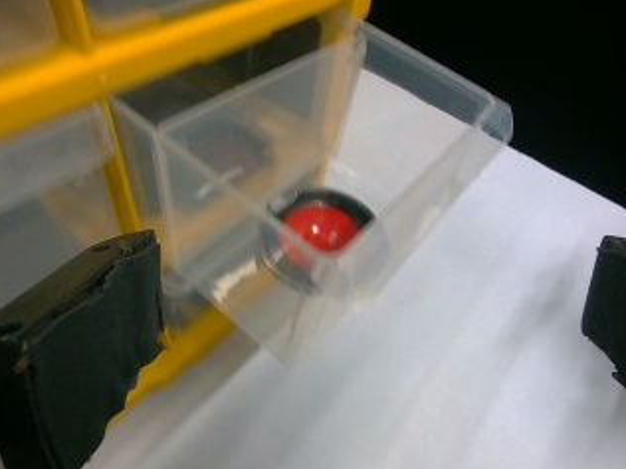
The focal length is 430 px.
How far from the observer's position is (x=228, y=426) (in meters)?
0.262

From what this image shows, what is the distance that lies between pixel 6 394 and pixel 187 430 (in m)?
0.225

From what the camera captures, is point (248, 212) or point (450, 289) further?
point (450, 289)

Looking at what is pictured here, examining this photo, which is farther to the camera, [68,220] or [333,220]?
[333,220]

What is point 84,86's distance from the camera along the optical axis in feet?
0.418

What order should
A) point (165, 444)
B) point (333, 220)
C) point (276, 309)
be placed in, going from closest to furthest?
point (276, 309) → point (333, 220) → point (165, 444)

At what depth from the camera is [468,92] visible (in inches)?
7.32

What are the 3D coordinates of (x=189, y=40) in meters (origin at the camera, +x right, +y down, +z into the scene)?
(-0.042, -0.066, 0.147)

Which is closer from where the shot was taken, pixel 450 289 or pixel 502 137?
pixel 502 137

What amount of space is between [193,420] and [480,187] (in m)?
0.347

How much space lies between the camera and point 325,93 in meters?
0.203

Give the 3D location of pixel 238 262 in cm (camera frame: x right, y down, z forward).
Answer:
(-2.5, 1.0, 14.9)

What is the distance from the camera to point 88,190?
0.504 ft

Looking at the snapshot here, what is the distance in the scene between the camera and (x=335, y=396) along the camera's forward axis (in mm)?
283

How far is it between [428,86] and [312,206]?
0.081m

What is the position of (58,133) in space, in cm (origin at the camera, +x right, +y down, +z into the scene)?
(-7.6, -3.0, 13.0)

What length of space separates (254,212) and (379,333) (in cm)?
21.9

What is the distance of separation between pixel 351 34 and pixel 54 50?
0.421ft

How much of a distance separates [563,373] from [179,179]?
0.319 metres

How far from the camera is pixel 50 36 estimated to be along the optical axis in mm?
121

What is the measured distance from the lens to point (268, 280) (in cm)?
14.5

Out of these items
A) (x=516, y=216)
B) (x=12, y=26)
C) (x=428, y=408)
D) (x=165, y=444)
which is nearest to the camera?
(x=12, y=26)

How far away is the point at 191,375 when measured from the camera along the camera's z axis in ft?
0.913
